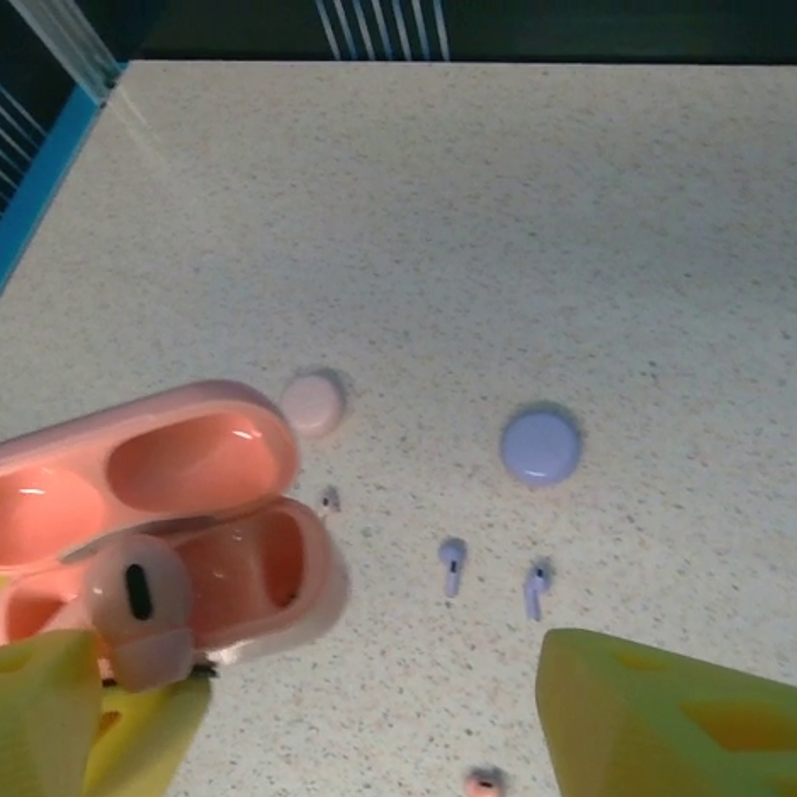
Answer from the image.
finger alignment to the coral bud near (488, 787): right by 0.10 m / down by 0.28 m
remaining end effector advance to the coral bud near (488, 787): 0.18 m
the pink earbud near (138, 604) range from camera: 0.10 m
fingertip-to-pink earbud near (138, 604) lateral offset: left by 0.03 m
